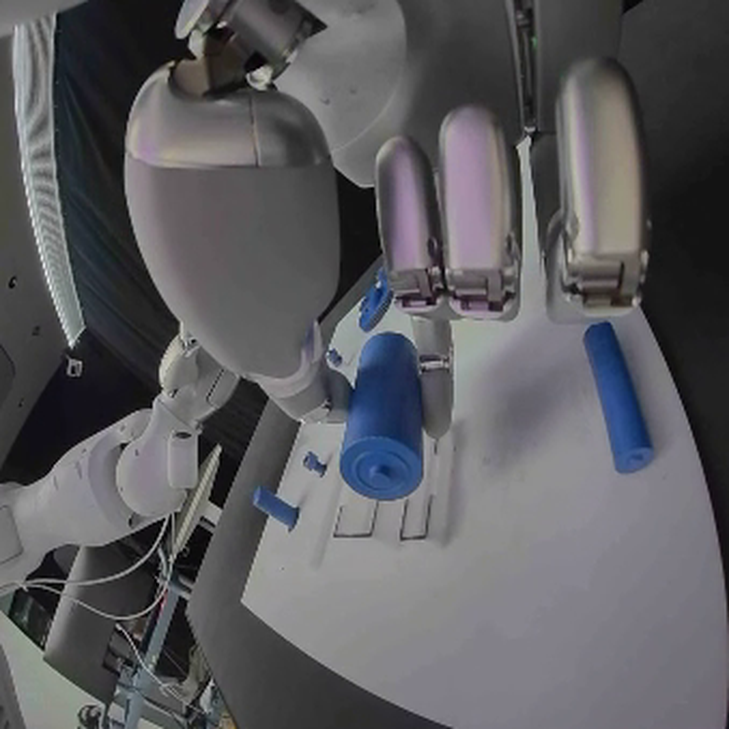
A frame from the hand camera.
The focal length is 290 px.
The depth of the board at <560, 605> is 74 millimetres.
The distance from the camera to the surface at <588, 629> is 62 millimetres.
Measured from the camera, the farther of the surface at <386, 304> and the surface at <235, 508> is the surface at <235, 508>.
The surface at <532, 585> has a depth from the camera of 86 millimetres.
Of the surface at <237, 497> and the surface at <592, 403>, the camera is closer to the surface at <592, 403>.
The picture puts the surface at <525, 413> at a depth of 125 millimetres.
